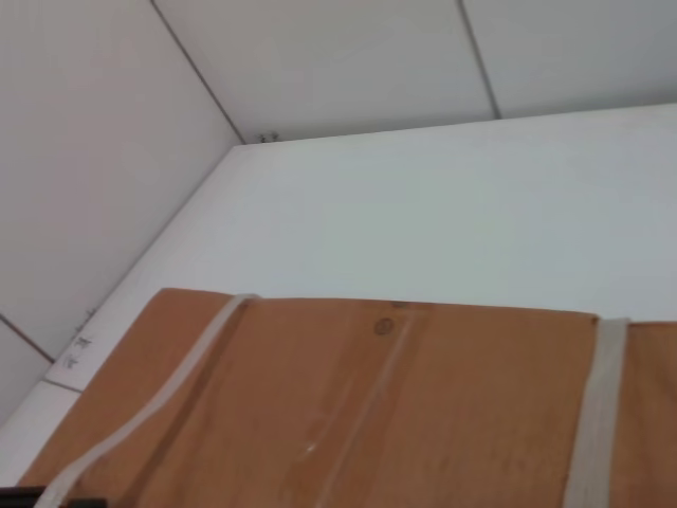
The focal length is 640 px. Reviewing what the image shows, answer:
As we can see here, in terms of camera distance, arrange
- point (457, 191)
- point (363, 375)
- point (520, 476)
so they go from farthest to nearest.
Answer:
point (457, 191), point (363, 375), point (520, 476)

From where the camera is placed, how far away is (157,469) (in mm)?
509

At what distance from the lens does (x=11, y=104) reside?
716mm

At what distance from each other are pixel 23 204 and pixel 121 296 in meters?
0.153

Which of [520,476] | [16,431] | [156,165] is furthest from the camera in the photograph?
[156,165]

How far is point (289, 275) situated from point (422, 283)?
0.526 ft

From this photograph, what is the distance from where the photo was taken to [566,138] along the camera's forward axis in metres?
0.599

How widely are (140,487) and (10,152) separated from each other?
0.425 m

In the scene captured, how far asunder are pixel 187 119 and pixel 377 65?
30.1 cm

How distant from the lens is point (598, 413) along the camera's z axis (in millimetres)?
385

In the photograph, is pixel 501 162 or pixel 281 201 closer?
pixel 501 162

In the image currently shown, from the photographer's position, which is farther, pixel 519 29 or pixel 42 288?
pixel 42 288

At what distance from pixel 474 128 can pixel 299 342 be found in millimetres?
307

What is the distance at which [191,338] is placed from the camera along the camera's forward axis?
0.608 metres

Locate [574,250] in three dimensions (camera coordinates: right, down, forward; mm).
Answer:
(177, -4, 497)

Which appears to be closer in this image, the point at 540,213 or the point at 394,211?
the point at 540,213

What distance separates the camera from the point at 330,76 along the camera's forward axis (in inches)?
29.96

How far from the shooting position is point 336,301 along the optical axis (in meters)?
0.554

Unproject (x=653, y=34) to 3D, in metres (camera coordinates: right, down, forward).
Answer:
(0.255, -0.183, 0.536)

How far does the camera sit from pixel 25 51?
0.718 meters

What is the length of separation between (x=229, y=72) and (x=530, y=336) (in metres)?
0.577

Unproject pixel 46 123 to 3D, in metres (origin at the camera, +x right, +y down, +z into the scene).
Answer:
(-0.345, -0.152, 0.745)

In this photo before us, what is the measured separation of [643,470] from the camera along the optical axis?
1.155 ft
